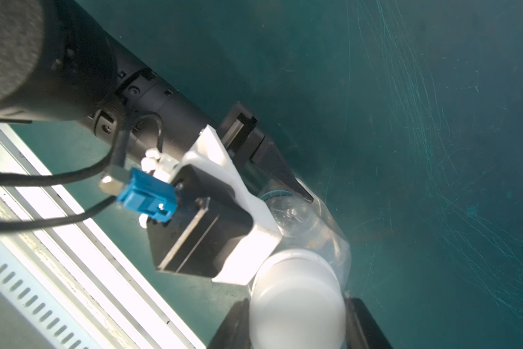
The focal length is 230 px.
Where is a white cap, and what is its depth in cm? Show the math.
Position in the image: (296, 321)
Opposite edges: (249, 316), (345, 316)
Size in pixels = 345 - 249 = 96 px
Real size: about 3.6 cm
Depth = focal length * real size / size in pixels = 230 * 3.6 / 96 = 8.6 cm
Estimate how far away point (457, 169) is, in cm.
25.8
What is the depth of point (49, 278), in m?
0.254
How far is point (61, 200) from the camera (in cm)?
24.6
